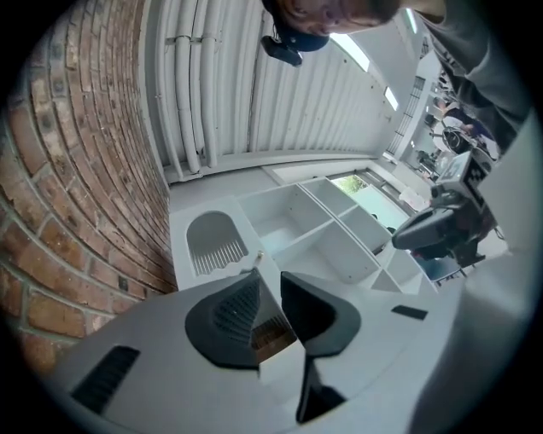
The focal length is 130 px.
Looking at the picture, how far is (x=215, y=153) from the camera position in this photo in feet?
2.97

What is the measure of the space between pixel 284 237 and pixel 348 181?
104.14 inches

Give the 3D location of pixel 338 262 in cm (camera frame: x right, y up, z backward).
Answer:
(36.8, -25.0, -64.2)

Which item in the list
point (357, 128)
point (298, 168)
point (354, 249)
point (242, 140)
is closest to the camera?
point (354, 249)

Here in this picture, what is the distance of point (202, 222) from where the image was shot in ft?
1.58

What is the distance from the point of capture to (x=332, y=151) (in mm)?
2202

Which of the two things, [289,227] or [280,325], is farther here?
[289,227]

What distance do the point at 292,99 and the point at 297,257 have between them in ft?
5.64

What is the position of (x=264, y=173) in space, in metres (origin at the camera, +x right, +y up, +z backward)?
(-0.084, 0.505, -1.439)

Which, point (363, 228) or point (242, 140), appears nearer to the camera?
point (363, 228)

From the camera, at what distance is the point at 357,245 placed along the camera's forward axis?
52.1 centimetres

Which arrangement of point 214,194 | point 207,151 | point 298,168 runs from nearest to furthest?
point 207,151 → point 214,194 → point 298,168

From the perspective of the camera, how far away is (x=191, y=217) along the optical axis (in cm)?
45.8

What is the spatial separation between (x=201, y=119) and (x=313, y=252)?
3.751 ft

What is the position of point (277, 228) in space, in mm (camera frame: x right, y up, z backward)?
(41, -71, -817)

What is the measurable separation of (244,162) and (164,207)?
3.024 feet

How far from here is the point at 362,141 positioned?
2637 millimetres

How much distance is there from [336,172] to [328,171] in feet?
1.15

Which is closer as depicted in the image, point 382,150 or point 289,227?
point 289,227

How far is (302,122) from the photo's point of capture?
4.985ft

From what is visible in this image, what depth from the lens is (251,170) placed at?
1438mm

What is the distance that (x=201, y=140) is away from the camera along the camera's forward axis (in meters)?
1.07

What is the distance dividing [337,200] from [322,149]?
1788mm
